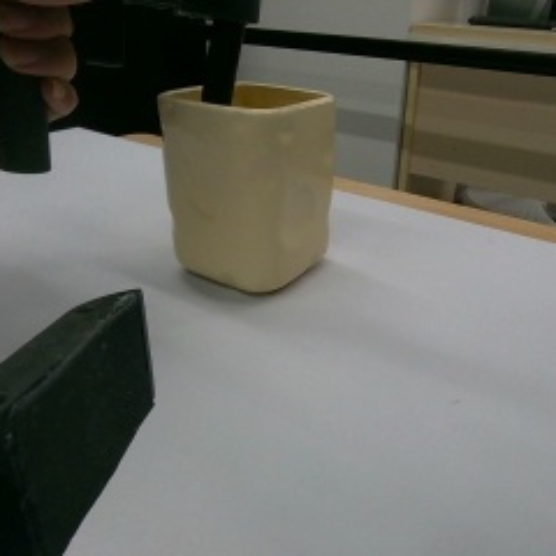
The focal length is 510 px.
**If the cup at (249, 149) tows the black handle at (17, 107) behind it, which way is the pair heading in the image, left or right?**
right

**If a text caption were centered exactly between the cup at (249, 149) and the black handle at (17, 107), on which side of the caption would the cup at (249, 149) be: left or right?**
right

